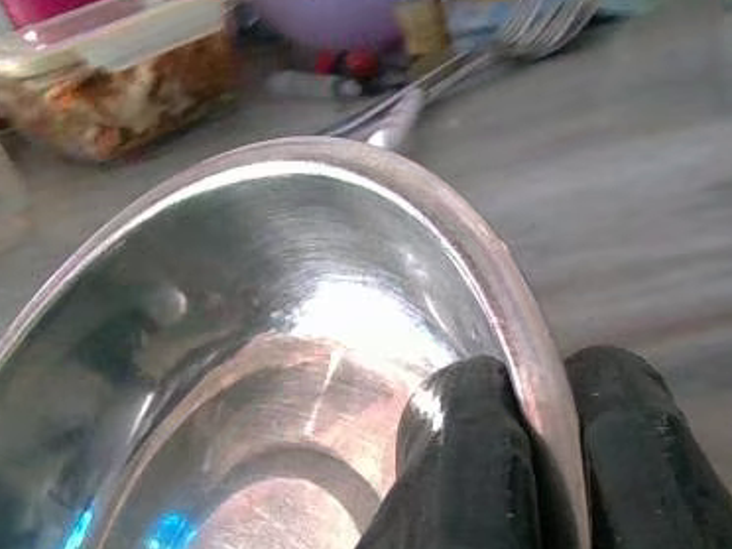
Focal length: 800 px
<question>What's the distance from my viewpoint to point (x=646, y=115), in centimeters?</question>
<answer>About 32.2 centimeters.</answer>
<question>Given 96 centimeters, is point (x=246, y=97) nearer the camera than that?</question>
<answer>Yes.</answer>
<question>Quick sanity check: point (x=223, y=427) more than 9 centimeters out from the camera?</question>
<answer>Yes.</answer>
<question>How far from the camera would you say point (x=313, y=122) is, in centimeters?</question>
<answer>43.0 centimeters or so.</answer>
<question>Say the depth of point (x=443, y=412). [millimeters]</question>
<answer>That's 78 millimeters.</answer>
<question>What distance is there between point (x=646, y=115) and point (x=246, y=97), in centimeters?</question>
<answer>About 25.6 centimeters.</answer>
